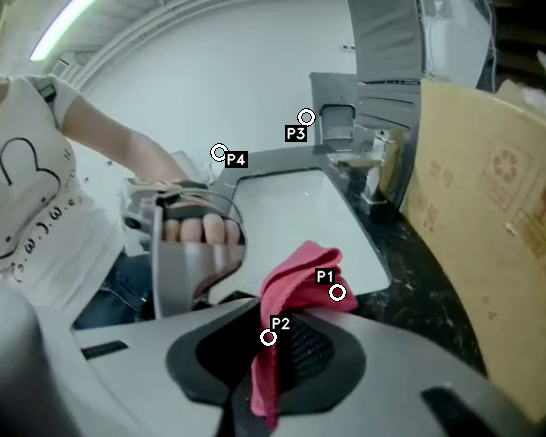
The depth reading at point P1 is 0.10 metres.
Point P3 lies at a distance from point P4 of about 1.31 metres.
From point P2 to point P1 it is 0.06 metres.
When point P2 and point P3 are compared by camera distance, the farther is point P3.
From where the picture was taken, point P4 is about 2.08 metres away.
